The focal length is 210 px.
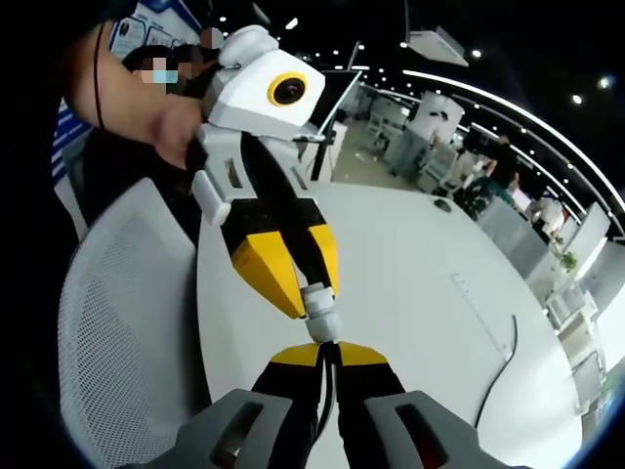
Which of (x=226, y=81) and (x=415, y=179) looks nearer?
(x=226, y=81)

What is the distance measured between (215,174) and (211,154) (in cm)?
1.6

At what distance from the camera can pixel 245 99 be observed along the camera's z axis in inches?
3.75

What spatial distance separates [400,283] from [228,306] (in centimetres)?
33.1

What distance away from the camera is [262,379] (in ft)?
0.211

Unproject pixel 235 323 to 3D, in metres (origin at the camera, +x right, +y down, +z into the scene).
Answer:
(-0.120, 0.113, 0.257)

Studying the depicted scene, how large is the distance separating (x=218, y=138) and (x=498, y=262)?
3.317 feet

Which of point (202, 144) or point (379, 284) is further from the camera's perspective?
point (379, 284)

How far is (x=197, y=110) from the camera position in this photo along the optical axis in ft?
0.350

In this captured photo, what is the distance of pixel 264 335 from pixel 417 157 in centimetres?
360.6

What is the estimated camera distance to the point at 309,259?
0.407 ft

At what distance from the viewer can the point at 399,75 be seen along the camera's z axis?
3.687 metres

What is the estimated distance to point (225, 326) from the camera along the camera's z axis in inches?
9.77

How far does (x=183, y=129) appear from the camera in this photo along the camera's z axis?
110 mm

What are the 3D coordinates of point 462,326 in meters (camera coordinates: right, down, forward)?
(0.310, 0.185, 0.352)

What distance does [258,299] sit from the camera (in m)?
0.298

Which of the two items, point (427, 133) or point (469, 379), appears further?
point (427, 133)
